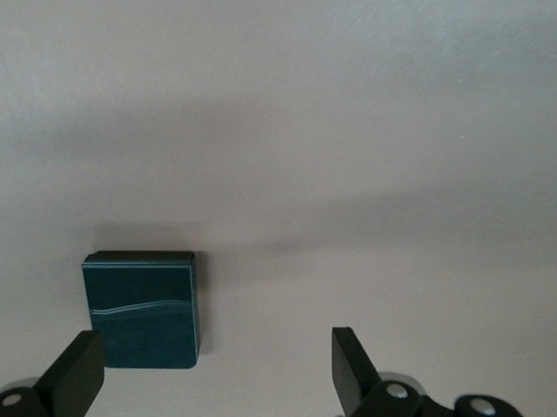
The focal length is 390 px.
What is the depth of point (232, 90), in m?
0.226
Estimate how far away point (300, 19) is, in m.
0.214
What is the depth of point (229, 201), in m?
0.246
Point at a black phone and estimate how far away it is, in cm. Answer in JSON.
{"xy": [142, 309], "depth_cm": 25.1}
